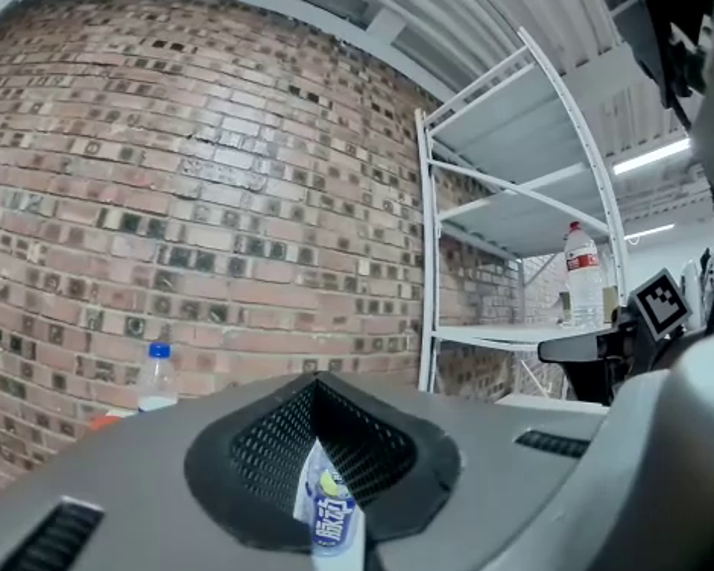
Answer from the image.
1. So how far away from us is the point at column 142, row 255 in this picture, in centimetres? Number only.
39.6
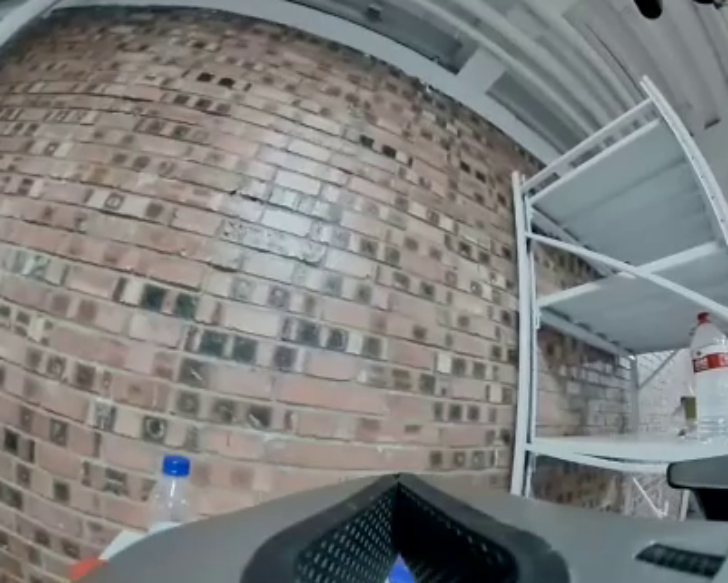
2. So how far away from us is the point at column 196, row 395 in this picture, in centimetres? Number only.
46.7
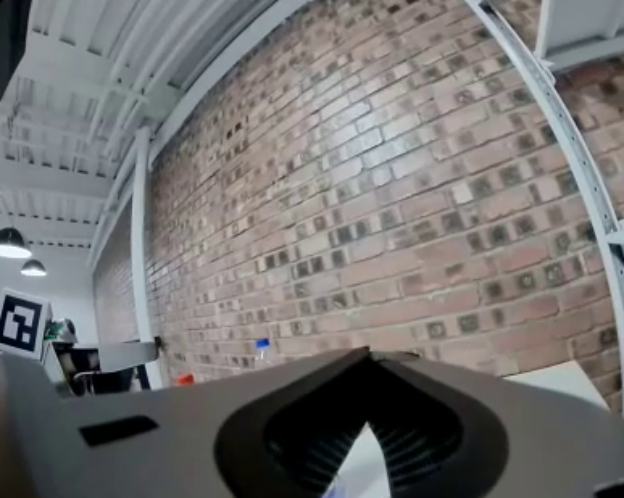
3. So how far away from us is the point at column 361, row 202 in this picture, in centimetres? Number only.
66.4
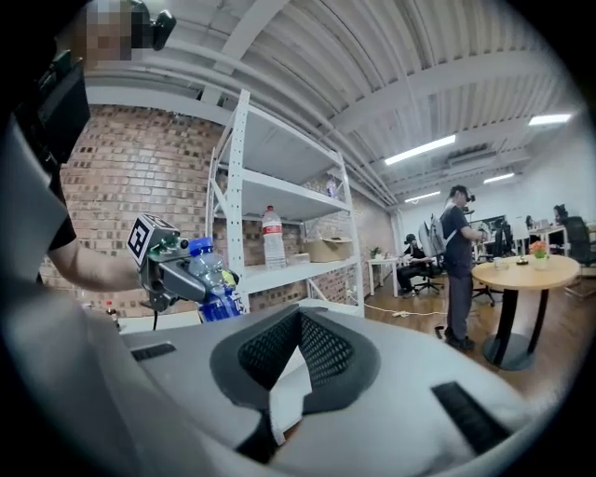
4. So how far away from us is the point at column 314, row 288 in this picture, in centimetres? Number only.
142.6
